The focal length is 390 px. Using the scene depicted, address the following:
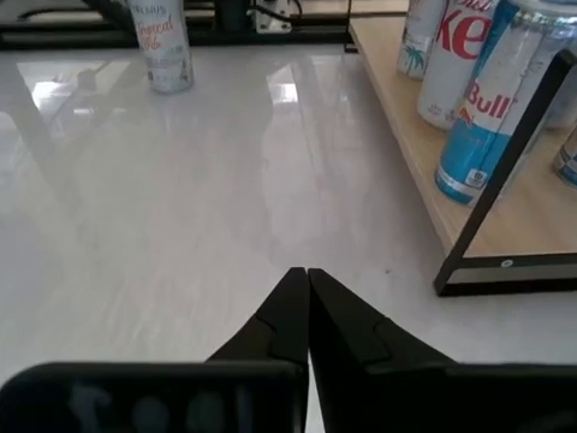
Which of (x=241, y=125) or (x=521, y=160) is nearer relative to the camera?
(x=521, y=160)

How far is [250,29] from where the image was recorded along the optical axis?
1.840ft

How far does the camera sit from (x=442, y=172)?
28.8cm

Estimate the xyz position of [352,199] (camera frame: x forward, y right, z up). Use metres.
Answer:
(0.357, 0.058, 0.016)

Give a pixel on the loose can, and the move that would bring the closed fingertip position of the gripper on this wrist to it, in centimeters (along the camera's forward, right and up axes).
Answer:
[156, 45], offset (31.7, -15.3, 21.0)

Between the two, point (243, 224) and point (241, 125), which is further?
point (241, 125)

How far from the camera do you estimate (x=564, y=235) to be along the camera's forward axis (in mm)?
270

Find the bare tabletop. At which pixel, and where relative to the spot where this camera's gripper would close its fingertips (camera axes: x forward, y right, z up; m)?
(147, 217), offset (0.226, -0.130, 0.019)

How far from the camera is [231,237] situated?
322 mm

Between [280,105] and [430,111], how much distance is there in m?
0.18

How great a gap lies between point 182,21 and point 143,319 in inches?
13.15

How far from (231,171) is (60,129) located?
0.21m

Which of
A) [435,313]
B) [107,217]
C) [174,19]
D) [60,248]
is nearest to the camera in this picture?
[435,313]

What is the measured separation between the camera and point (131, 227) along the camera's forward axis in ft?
1.07

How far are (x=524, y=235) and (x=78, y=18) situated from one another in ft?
2.20

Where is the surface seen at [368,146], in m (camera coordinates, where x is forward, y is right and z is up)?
(0.412, 0.083, 0.073)

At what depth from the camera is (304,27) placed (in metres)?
0.58

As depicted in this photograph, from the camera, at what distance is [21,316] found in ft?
0.87

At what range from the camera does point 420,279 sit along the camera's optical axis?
300 millimetres
